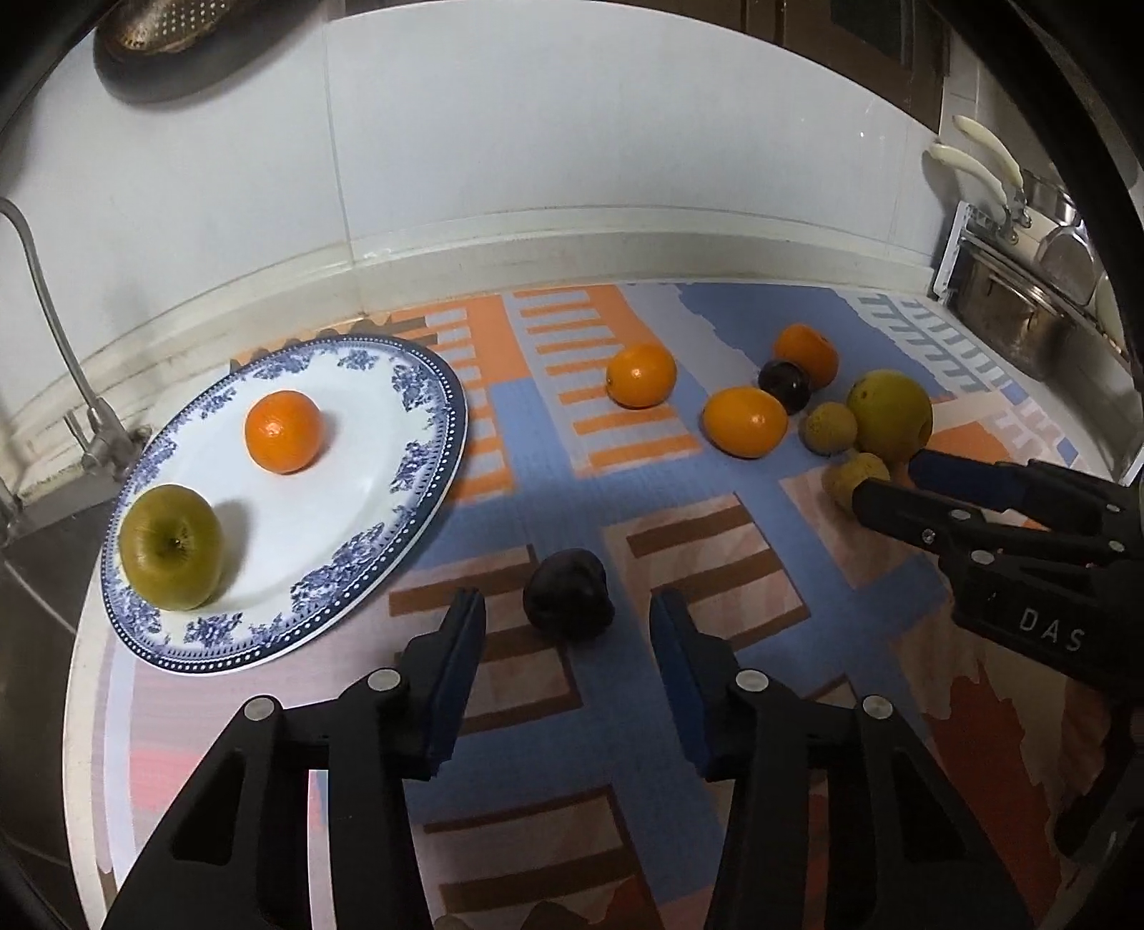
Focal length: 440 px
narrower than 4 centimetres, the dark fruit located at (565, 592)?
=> Yes
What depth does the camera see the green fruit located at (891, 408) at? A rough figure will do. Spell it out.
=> Sixteen centimetres
